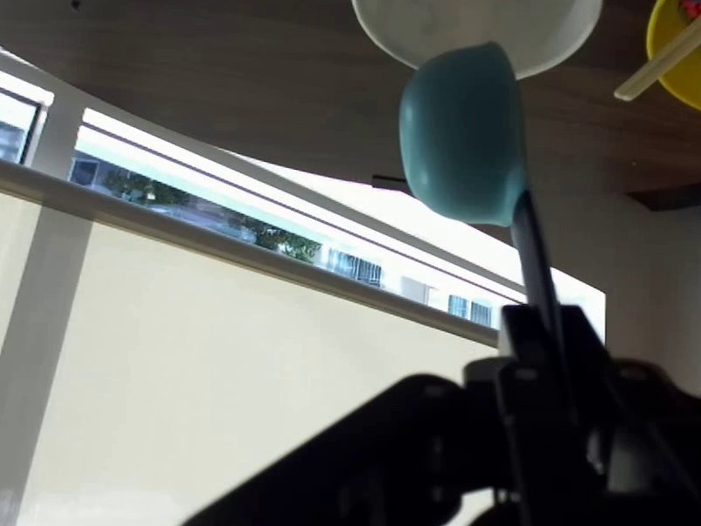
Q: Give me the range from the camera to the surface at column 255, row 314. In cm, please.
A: 104.0 centimetres
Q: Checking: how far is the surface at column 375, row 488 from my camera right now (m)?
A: 0.099 metres
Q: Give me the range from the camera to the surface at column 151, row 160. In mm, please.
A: 1057 millimetres
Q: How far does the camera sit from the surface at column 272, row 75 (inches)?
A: 19.9 inches
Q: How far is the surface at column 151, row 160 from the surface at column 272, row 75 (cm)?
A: 60.6 centimetres
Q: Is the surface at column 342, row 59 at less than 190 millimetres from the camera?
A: No
